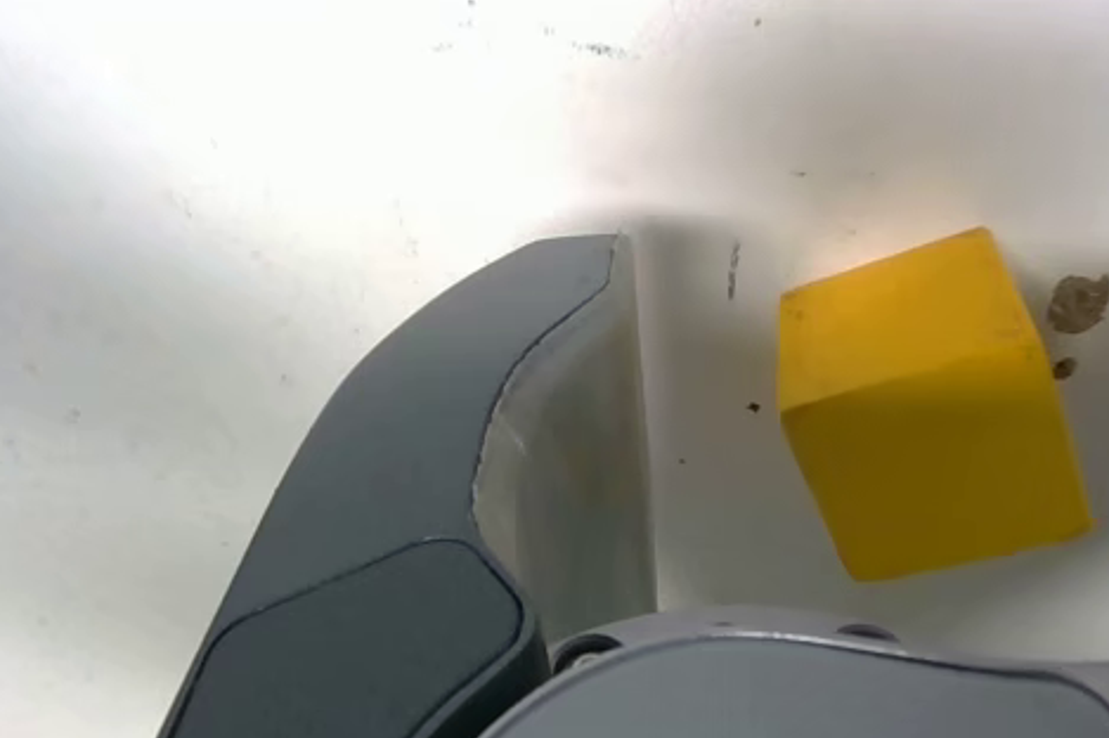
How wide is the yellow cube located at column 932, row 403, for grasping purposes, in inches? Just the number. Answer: 1.6
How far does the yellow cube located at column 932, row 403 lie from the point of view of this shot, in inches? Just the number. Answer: 5.6
